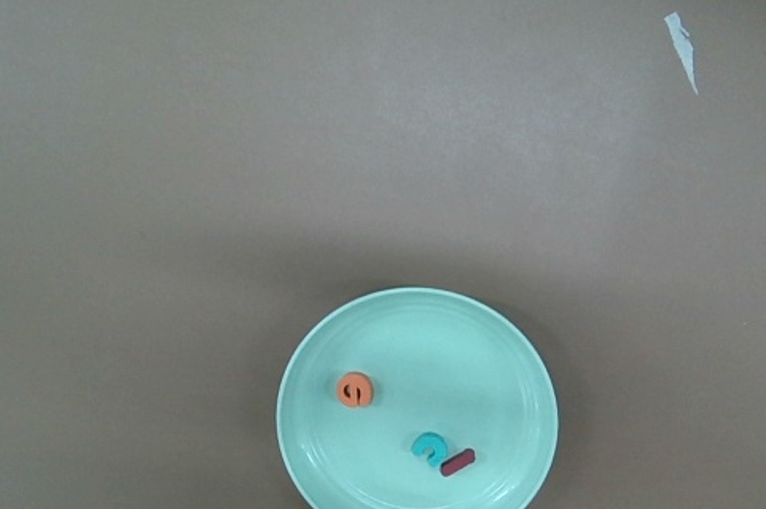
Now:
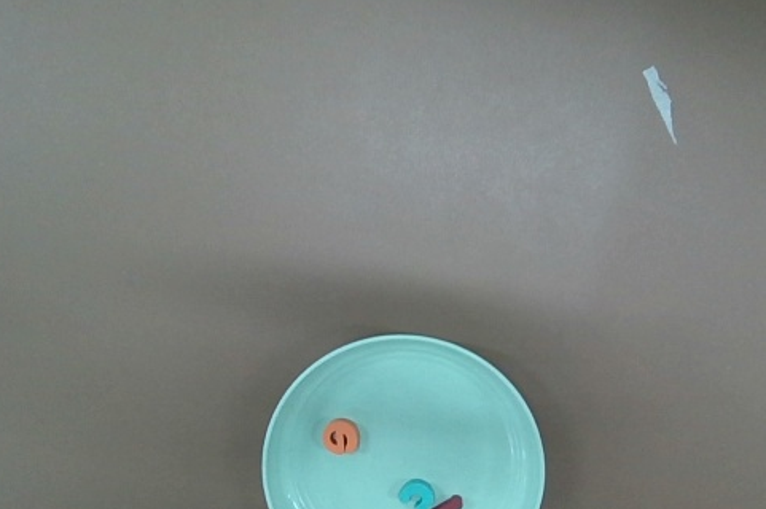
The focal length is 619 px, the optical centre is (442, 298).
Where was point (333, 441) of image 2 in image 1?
[347, 394]
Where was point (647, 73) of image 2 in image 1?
[669, 20]
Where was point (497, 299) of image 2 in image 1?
[512, 253]
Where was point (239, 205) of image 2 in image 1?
[251, 157]
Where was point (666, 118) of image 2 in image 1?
[687, 67]
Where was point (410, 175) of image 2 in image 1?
[424, 126]
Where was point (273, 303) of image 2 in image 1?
[285, 255]
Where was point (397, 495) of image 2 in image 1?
[410, 448]
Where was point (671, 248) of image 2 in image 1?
[689, 202]
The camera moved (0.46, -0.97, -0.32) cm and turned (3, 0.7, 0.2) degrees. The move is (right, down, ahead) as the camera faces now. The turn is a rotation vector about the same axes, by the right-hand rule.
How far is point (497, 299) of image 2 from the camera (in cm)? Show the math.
In image 1: (512, 253)
Lens distortion: small
With the camera's turn undone = (512, 253) rotated by (-3, -0.7, -0.2) degrees = (504, 285)
Parallax in y = 285 - 299 = -14 px
Pixels from centre = 285 - 298 = -13 px
Depth = (focal length · move down - pixels from centre · move ahead) / parallax = (619 · (-0.97) - (-13) · (-0.32)) / (-14) = (-600.43 - 4.16) / (-14) = -604.59 / (-14) = 43.2 cm
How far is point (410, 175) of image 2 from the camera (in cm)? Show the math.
In image 1: (424, 126)
Lens distortion: small
With the camera's turn undone = (424, 126) rotated by (-3, -0.7, -0.2) degrees = (416, 160)
Parallax in y = 160 - 175 = -15 px
Pixels from centre = 160 - 298 = -138 px
Depth = (focal length · move down - pixels from centre · move ahead) / parallax = (619 · (-0.97) - (-138) · (-0.32)) / (-15) = (-600.43 - 44.16) / (-15) = -644.59 / (-15) = 43.0 cm
